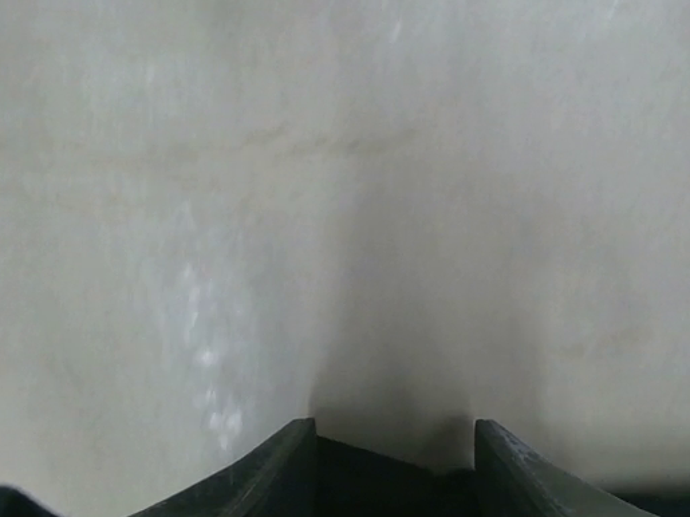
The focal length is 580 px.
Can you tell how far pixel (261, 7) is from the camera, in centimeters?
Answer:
Its depth is about 13.9 centimeters.
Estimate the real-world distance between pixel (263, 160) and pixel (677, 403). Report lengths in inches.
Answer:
Roughly 5.0 inches.
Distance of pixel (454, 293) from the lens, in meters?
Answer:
0.148 meters.
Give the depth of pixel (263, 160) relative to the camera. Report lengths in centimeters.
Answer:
Roughly 14.5 centimeters.
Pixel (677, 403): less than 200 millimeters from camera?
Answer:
Yes
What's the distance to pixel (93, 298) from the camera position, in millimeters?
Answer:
Close to 155 millimeters.
